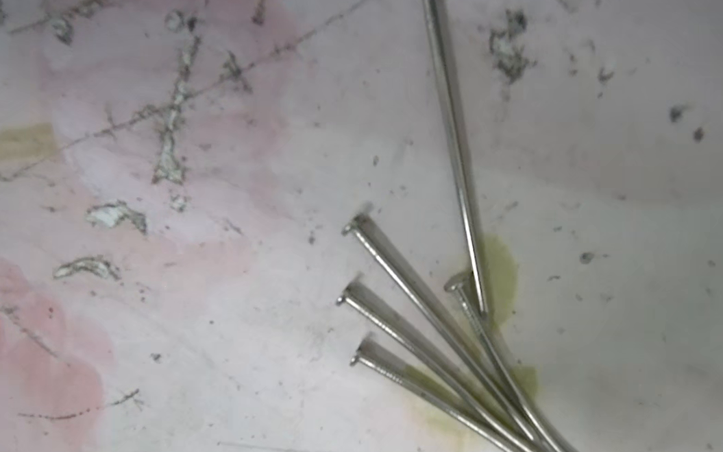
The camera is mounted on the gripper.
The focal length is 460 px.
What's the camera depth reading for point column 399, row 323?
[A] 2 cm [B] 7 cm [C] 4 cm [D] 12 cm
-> [D] 12 cm
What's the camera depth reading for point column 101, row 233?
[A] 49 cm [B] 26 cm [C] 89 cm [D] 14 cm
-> [D] 14 cm
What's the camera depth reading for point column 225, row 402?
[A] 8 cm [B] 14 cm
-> [B] 14 cm
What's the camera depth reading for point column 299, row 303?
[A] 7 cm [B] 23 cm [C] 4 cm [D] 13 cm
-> [D] 13 cm
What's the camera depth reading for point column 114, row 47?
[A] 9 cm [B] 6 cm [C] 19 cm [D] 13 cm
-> [D] 13 cm
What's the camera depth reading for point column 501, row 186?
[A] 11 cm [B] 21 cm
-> [A] 11 cm
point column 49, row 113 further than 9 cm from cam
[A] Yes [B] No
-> [A] Yes
